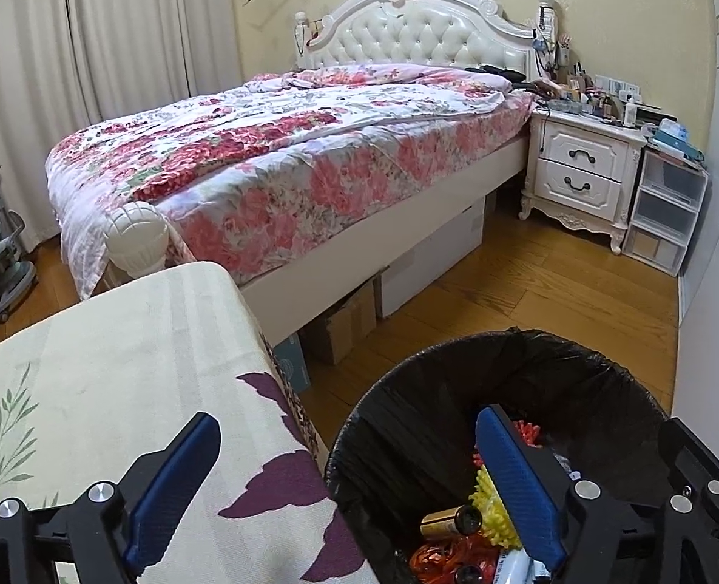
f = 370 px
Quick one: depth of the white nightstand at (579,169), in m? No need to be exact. Roughly 1.35 meters.
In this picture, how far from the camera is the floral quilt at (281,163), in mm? The depth is 615 millimeters.
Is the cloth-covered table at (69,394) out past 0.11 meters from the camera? Yes
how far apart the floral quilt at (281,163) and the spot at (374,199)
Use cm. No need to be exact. Approximately 27 centimeters.
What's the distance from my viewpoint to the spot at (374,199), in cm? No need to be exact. About 83 centimeters.
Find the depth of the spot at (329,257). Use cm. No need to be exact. Depth: 79 centimeters.
